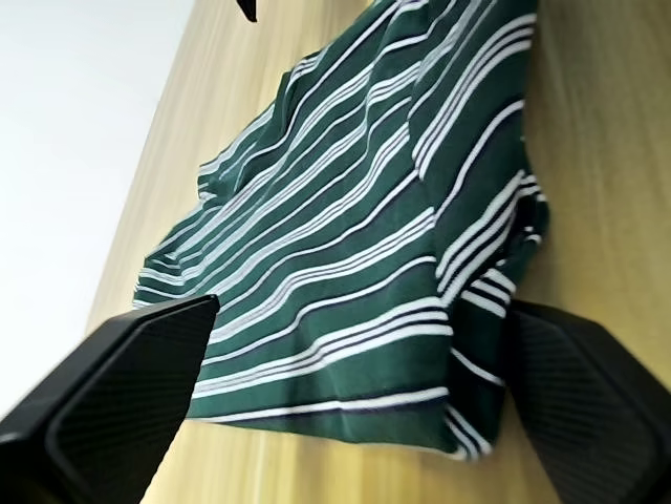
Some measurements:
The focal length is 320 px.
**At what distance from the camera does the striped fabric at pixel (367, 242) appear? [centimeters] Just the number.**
13.4

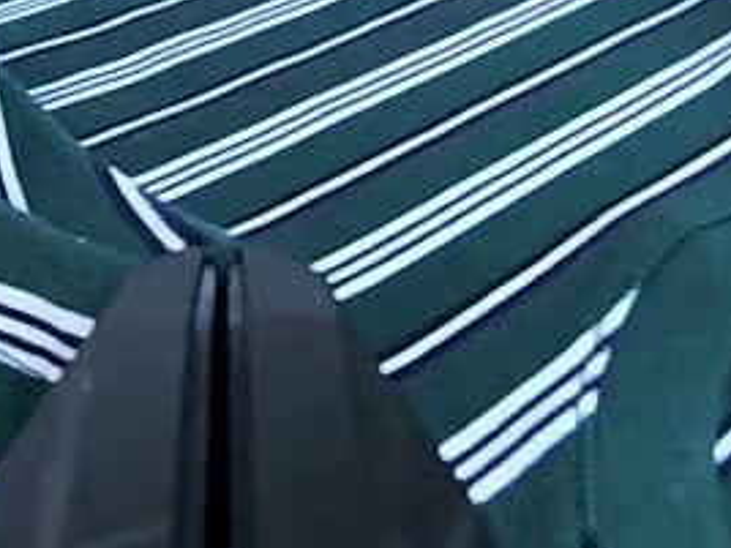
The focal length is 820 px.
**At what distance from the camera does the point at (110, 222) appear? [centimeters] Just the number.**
12.7

